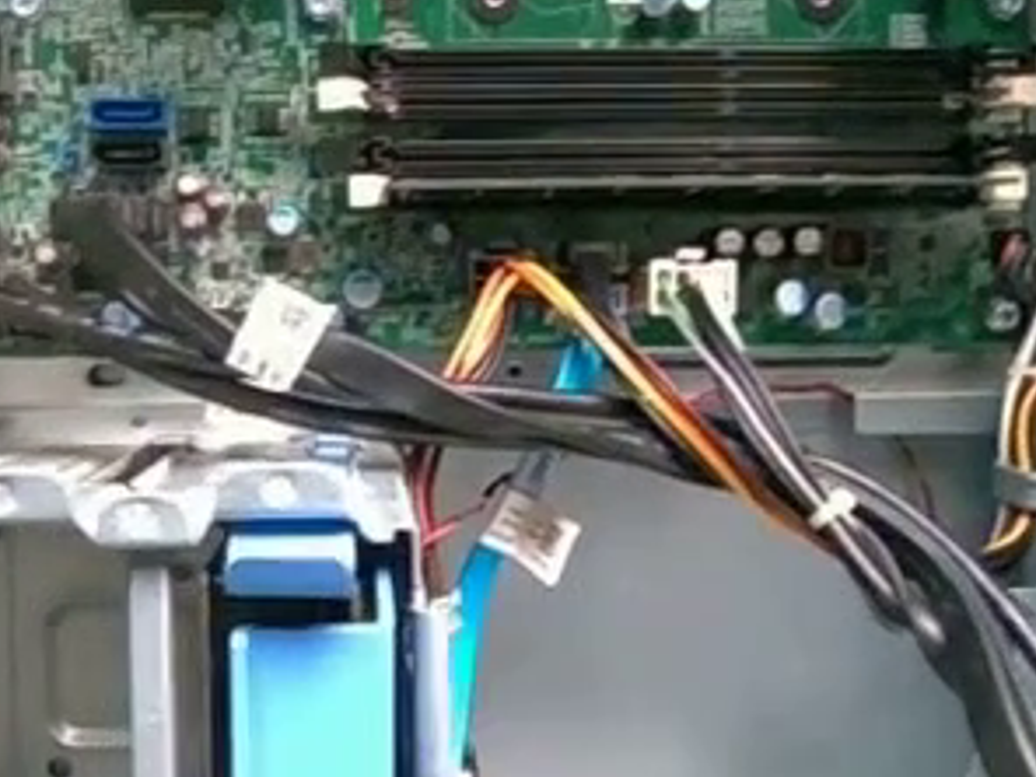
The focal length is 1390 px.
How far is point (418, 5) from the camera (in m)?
0.312
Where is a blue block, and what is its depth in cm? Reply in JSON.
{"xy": [309, 691], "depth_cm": 18.1}
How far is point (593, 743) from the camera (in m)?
0.348
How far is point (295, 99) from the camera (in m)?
0.313
